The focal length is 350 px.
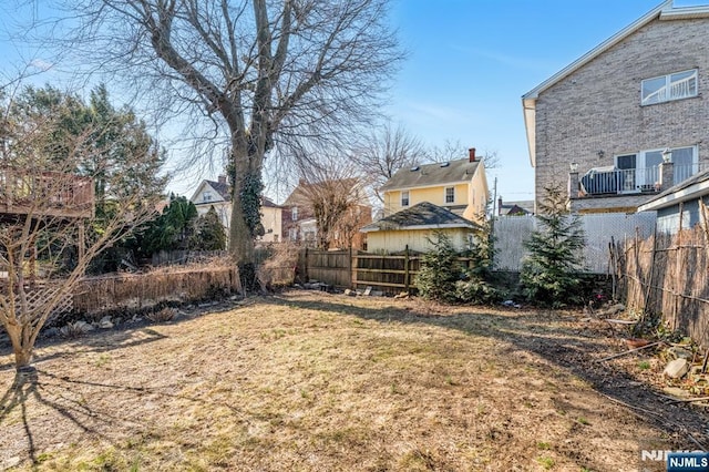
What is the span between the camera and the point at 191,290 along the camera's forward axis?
9.77m

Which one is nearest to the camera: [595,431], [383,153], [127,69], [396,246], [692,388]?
[595,431]

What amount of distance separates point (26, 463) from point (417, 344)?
4616mm

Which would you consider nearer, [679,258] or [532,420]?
[532,420]

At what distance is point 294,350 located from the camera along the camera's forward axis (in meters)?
5.42

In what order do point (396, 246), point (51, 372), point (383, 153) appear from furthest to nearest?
point (383, 153) > point (396, 246) > point (51, 372)

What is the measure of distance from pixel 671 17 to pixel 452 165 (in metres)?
13.1

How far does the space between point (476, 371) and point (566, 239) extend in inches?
251

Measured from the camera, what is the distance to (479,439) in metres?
2.82

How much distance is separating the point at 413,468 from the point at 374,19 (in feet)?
40.0

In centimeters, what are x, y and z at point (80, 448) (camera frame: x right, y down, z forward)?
(-220, 170, 279)

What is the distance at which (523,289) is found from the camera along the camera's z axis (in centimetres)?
991

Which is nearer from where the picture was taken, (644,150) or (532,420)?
(532,420)

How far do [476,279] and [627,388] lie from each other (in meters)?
5.93

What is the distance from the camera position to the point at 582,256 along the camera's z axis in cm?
953

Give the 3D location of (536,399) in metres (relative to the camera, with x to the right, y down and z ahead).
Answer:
(1.84, 1.65, 3.51)

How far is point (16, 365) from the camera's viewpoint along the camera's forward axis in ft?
16.1

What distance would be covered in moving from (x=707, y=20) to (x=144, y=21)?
61.9 feet

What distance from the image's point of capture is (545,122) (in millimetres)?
15203

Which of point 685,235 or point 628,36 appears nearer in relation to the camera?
point 685,235

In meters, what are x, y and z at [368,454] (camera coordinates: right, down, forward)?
(0.11, 1.66, 2.64)

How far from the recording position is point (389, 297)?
11625mm

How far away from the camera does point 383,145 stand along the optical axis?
98.6ft
